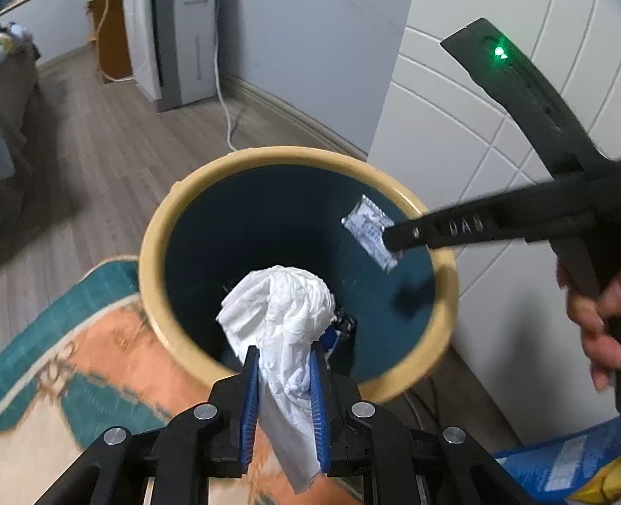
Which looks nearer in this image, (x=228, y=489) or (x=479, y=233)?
(x=479, y=233)

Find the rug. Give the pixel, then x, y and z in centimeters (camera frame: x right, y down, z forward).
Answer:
[44, 397], at (-19.3, 10.1, 13.4)

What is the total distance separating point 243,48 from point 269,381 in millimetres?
1018

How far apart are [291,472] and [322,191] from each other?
10.99 inches

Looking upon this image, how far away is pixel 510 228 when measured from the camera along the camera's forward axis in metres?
0.093

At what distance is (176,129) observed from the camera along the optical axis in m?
0.790

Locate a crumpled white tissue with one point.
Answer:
(283, 309)

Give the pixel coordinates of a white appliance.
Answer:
(171, 31)

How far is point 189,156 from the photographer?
2.314 ft

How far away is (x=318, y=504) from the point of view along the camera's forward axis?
0.135m

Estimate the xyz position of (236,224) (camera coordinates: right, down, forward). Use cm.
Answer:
(-7.8, -3.1, 31.5)

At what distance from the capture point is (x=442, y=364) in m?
0.459

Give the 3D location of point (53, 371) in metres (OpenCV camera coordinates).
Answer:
(-0.186, 0.082, 0.145)

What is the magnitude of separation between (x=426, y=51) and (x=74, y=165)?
905 millimetres

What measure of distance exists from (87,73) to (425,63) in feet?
6.489

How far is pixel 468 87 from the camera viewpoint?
28.1 cm

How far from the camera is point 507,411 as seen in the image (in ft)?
1.295

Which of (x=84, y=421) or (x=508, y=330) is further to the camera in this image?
(x=508, y=330)

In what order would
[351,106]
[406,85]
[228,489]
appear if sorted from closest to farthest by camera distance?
[228,489] → [406,85] → [351,106]

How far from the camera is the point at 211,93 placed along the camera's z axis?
93.2 centimetres
